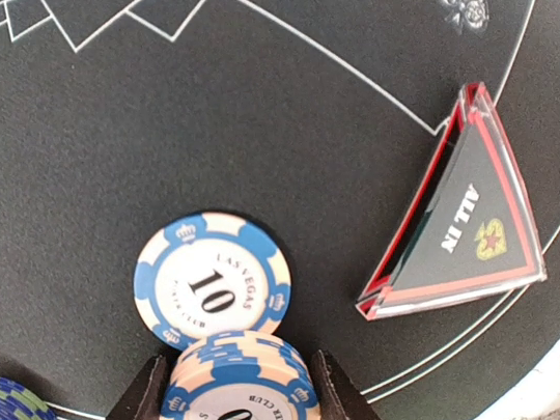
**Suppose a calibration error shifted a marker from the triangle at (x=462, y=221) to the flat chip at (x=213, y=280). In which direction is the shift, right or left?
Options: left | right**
left

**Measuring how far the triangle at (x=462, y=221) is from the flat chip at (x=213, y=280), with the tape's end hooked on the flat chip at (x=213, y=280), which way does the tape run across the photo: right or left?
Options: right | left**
right

